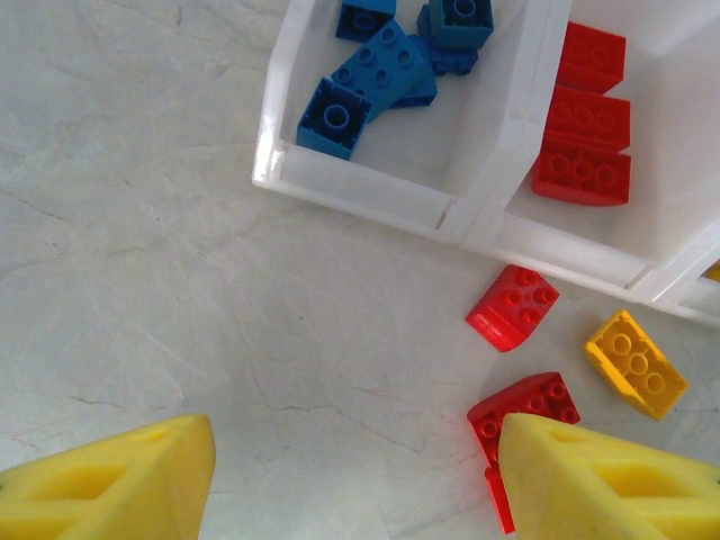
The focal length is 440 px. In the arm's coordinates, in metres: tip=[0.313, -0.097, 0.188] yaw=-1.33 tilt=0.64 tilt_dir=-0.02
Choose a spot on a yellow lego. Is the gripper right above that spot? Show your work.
Yellow lego: pixel (621, 349)
Spot straight below the gripper: (299, 378)
Gap right in the image ≈ 0.196 m
Gap up in the image ≈ 0.016 m
Image right, in the arm's axes = (cos(yaw), sin(yaw)) = (cos(-1.33), sin(-1.33)) = (0.238, -0.971)
Image up, in the arm's axes = (-sin(yaw), cos(yaw)) = (0.971, 0.238)
Move = gap right × image right + gap up × image up = 0.196 × (0.238, -0.971) + 0.016 × (0.971, 0.238) = (0.062, -0.187) m
New position = tip + move = (0.313, -0.097) + (0.062, -0.187) = (0.375, -0.284) m
Distance to move = √(0.062² + (-0.187)²) = 0.197 m
Lined up (within 0.02 m)? 0.197 ≥ 0.02, so no
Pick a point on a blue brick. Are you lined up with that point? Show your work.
Blue brick: pixel (331, 126)
Spot straight below the gripper: (299, 378)
Gap right in the image ≈ 0.012 m
Gap up in the image ≈ 0.132 m
Image right, in the arm's axes = (cos(yaw), sin(yaw)) = (cos(-1.33), sin(-1.33)) = (0.238, -0.971)
Image up, in the arm's axes = (-sin(yaw), cos(yaw)) = (0.971, 0.238)
Move = gap right × image right + gap up × image up = 0.012 × (0.238, -0.971) + 0.132 × (0.971, 0.238) = (0.131, 0.020) m
New position = tip + move = (0.313, -0.097) + (0.131, 0.020) = (0.444, -0.077) m
Distance to move = √(0.131² + 0.020²) = 0.133 m
Lined up (within 0.02 m)? 0.133 ≥ 0.02, so no
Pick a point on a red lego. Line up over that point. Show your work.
Red lego: pixel (513, 306)
Spot straight below the gripper: (299, 378)
Gap right in the image ≈ 0.121 m
Gap up in the image ≈ 0.041 m
Image right, in the arm's axes = (cos(yaw), sin(yaw)) = (cos(-1.33), sin(-1.33)) = (0.238, -0.971)
Image up, in the arm's axes = (-sin(yaw), cos(yaw)) = (0.971, 0.238)
Move = gap right × image right + gap up × image up = 0.121 × (0.238, -0.971) + 0.041 × (0.971, 0.238) = (0.069, -0.108) m
New position = tip + move = (0.313, -0.097) + (0.069, -0.108) = (0.382, -0.205) m
Distance to move = √(0.069² + (-0.108)²) = 0.128 m
Already lined up (within 0.02 m)? 0.128 ≥ 0.02, so no
